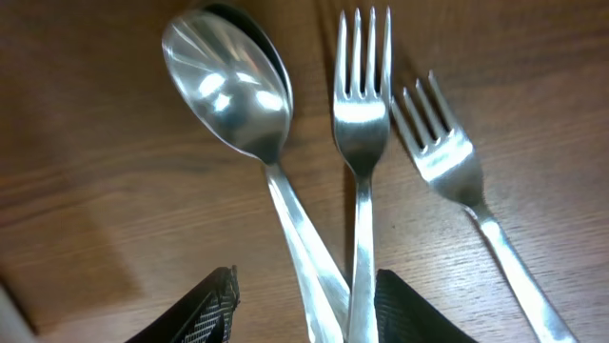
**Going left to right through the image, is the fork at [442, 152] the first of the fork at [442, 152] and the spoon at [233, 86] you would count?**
no

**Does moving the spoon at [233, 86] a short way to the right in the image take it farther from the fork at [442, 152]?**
no

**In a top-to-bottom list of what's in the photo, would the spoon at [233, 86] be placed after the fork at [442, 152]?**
no

